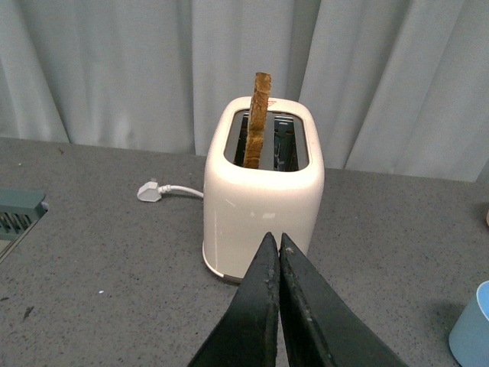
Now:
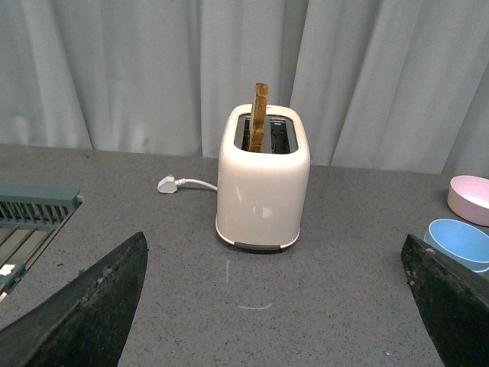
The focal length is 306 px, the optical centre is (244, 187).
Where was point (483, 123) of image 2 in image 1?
out of view
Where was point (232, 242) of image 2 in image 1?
[221, 275]
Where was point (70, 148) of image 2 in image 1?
[43, 141]
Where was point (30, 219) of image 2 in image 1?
out of view
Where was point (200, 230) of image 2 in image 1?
[184, 253]
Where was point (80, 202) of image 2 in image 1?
[46, 210]
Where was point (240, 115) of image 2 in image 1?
[236, 112]
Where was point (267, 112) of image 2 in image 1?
[271, 107]
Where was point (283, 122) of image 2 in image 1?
[291, 122]
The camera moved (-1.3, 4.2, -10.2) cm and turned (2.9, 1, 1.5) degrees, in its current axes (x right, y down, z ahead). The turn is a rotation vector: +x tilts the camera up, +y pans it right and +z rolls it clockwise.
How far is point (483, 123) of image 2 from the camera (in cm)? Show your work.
Match in image 1: out of view, so can't triangulate
Estimated depth ≈ 65.9 cm
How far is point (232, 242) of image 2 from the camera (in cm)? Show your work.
Match in image 1: (221, 275)
Lens distortion: small
Corrected for the turn = (221, 275) rotated by (-2.9, -1, -1.5) degrees = (218, 293)
Disparity in y = 293 − 242 = 51 px
Pixels from centre = 293 − 187 = 106 px
Depth = (focal length × move down − pixels from centre × move ahead) ÷ disparity = (306 × 4.2 − 106 × (-10.2)) ÷ 51 = (1285.2 − (-1081.2)) ÷ 51 = 2366.4 ÷ 51 = 46.4 cm
